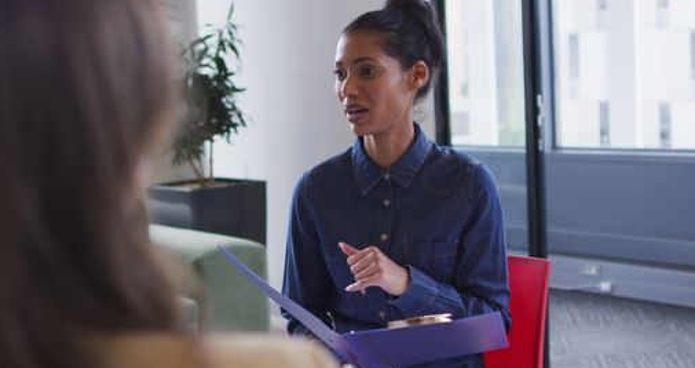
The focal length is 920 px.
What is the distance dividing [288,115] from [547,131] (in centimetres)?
174

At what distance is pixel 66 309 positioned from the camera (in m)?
0.57

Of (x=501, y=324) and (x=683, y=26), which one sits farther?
(x=683, y=26)

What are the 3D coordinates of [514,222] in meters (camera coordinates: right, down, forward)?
(0.68, 0.16, 3.72)

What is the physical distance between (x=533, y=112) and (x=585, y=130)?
193 cm

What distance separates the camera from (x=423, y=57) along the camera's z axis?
2.09m

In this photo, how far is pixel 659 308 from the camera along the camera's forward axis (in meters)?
4.70

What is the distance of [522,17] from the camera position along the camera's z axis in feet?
11.6

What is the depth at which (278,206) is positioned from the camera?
4.73 metres

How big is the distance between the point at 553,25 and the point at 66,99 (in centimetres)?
504

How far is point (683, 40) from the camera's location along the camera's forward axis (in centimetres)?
486

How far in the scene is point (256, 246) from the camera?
363 cm

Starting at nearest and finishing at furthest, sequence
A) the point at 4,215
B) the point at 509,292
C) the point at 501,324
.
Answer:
the point at 4,215
the point at 501,324
the point at 509,292

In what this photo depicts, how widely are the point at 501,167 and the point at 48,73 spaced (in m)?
3.28

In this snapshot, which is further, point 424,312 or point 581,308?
point 581,308

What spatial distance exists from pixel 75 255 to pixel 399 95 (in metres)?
1.49

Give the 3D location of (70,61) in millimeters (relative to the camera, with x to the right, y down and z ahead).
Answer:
(-168, -74, 563)

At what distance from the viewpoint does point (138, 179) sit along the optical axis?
0.62m

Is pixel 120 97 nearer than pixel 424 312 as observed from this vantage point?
Yes

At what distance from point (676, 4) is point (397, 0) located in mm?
3250

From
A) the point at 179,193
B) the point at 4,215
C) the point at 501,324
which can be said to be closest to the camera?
the point at 4,215

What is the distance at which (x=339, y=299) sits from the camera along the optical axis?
1.93m

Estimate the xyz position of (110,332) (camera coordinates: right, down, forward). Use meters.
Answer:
(-0.15, 0.09, 0.59)
